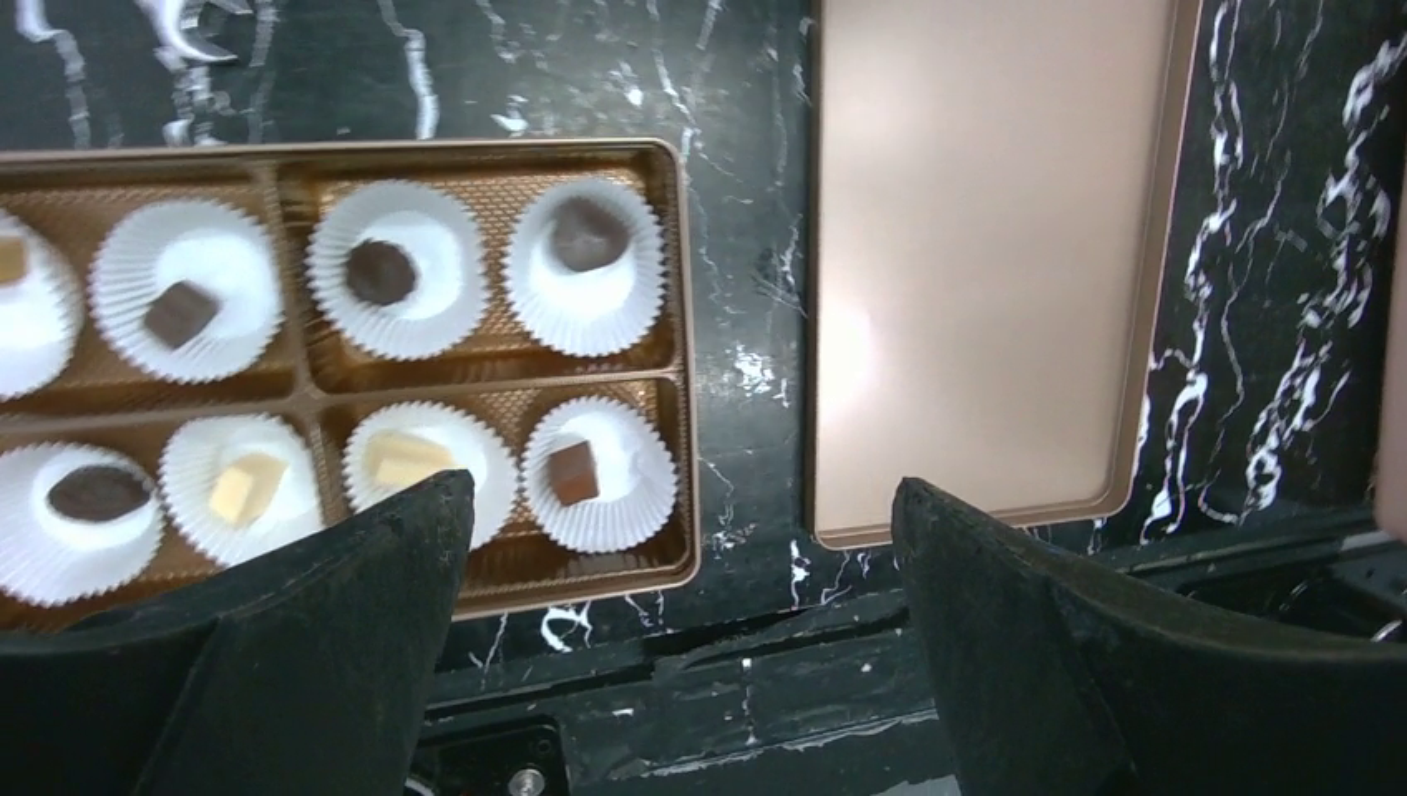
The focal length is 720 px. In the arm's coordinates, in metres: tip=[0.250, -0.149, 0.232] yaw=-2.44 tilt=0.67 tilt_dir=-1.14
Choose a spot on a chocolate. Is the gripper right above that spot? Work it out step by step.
Chocolate: pixel (100, 493)
Going straight down, the gripper lands at: (600, 348)
Gap right in the image ≈ -0.220 m
Gap up in the image ≈ -0.060 m
Image right, in the arm's axes = (cos(yaw), sin(yaw)) = (cos(-2.44), sin(-2.44)) = (-0.764, -0.645)
Image up, in the arm's axes = (-sin(yaw), cos(yaw)) = (0.645, -0.764)
Move = gap right × image right + gap up × image up = -0.220 × (-0.764, -0.645) + (-0.060) × (0.645, -0.764) = (0.129, 0.188) m
Target = tip + move = (0.250, -0.149) + (0.129, 0.188) = (0.379, 0.039) m
Distance to move = √(0.129² + 0.188²) = 0.228 m
Lined up (within 0.02 m)? 0.228 ≥ 0.02, so no
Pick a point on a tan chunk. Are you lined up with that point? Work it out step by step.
Tan chunk: pixel (246, 485)
Going straight down, the gripper lands at: (600, 348)
Gap right in the image ≈ -0.157 m
Gap up in the image ≈ -0.057 m
Image right, in the arm's axes = (cos(yaw), sin(yaw)) = (cos(-2.44), sin(-2.44)) = (-0.764, -0.645)
Image up, in the arm's axes = (-sin(yaw), cos(yaw)) = (0.645, -0.764)
Move = gap right × image right + gap up × image up = -0.157 × (-0.764, -0.645) + (-0.057) × (0.645, -0.764) = (0.083, 0.145) m
Target = tip + move = (0.250, -0.149) + (0.083, 0.145) = (0.333, -0.004) m
Distance to move = √(0.083² + 0.145²) = 0.167 m
Lined up (within 0.02 m)? 0.167 ≥ 0.02, so no
